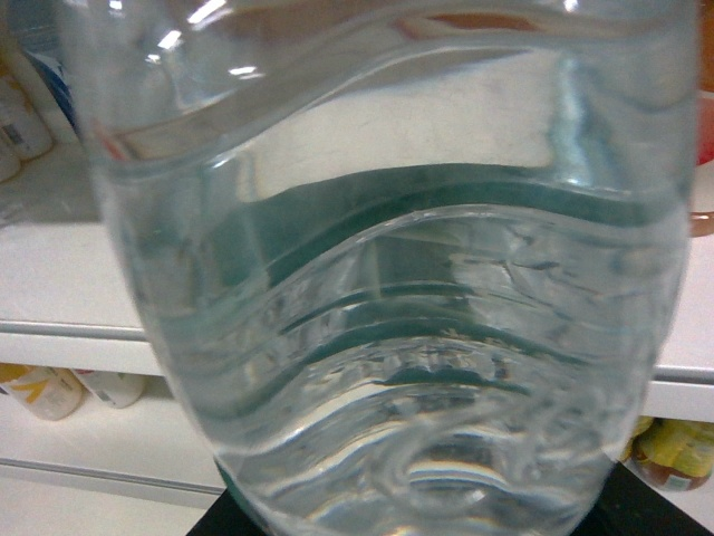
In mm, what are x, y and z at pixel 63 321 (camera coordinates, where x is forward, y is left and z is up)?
(347, 240, -32)

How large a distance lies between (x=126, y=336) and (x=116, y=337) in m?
0.01

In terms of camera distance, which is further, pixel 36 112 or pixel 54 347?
pixel 36 112

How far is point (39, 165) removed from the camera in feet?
2.05

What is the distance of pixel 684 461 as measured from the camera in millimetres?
408

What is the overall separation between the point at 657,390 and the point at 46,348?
1.410 ft

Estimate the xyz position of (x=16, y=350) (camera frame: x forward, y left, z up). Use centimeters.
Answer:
(35.8, 28.6, -5.6)

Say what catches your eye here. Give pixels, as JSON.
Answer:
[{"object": "clear ribbed water bottle", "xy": [392, 289]}]

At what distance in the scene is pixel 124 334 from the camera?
1.067ft

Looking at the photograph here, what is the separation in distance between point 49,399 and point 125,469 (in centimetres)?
15.2

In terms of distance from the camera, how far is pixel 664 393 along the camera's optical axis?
0.25m

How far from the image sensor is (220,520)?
0.06 meters

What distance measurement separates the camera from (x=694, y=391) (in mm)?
249

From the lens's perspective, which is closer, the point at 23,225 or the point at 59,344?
the point at 59,344

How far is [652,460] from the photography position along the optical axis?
1.414 ft

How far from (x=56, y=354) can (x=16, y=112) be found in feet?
1.34

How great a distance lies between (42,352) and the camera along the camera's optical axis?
353 millimetres
